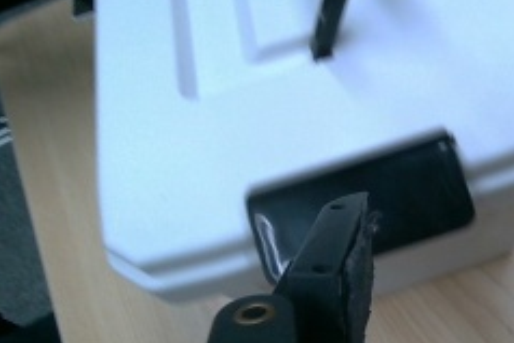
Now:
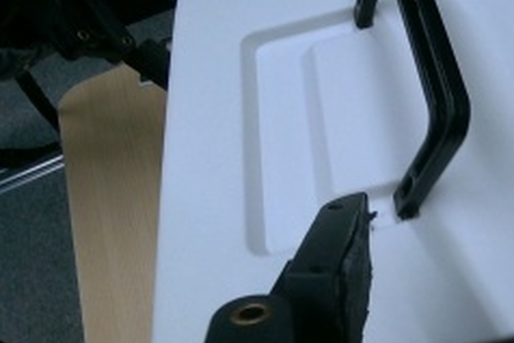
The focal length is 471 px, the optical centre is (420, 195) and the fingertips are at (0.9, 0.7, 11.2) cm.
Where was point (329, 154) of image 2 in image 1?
[252, 15]
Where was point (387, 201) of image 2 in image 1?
[305, 53]
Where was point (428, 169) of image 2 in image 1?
[331, 1]
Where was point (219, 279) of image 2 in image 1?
[158, 123]
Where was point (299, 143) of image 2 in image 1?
[226, 15]
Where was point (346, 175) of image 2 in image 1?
[267, 32]
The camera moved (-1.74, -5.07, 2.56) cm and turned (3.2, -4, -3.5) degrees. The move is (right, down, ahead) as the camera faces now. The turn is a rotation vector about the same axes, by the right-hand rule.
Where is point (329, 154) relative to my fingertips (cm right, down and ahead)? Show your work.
In image 1: (252, 15)
Lens distortion: small
With the camera's turn undone = (252, 15) rotated by (-3.2, 4, 3.5) degrees = (301, 39)
Disparity in y = 39 - 154 = -115 px
Pixels from centre = 39 - 195 = -156 px
Depth = (focal length * move down - pixels from centre * move ahead) / disparity = (471 * (-5.07) - (-156) * 2.56) / (-115) = (-2387.97 - (-399.36)) / (-115) = -1988.61 / (-115) = 17.3 cm
Right of the camera = (x - centre x) * depth / focal length = (329 - 420) * 17.3 / 471 = -3.3 cm
Down from the camera = (y - centre y) * depth / focal length = (154 - 195) * 17.3 / 471 = -1.5 cm
Offset = (right, down, depth) - fingertips = (-3.3, -1.5, 17.3) - (0.9, 0.7, 11.2) = (-4.2, -2.2, 6.1) cm
Between the fingers? no
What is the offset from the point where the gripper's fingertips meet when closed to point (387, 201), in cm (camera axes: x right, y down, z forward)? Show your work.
In image 1: (305, 53)
Lens distortion: small
With the camera's turn undone = (305, 53) rotated by (-3.2, 4, 3.5) degrees = (349, 77)
Disparity in y = 77 - 201 = -124 px
Pixels from centre = 77 - 195 = -118 px
Depth = (focal length * move down - pixels from centre * move ahead) / disparity = (471 * (-5.07) - (-118) * 2.56) / (-124) = (-2387.97 - (-302.08)) / (-124) = -2085.89 / (-124) = 16.8 cm
Right of the camera = (x - centre x) * depth / focal length = (387 - 420) * 16.8 / 471 = -1.2 cm
Down from the camera = (y - centre y) * depth / focal length = (201 - 195) * 16.8 / 471 = 0.2 cm
Offset = (right, down, depth) - fingertips = (-1.2, 0.2, 16.8) - (0.9, 0.7, 11.2) = (-2.1, -0.5, 5.6) cm
Between the fingers? no
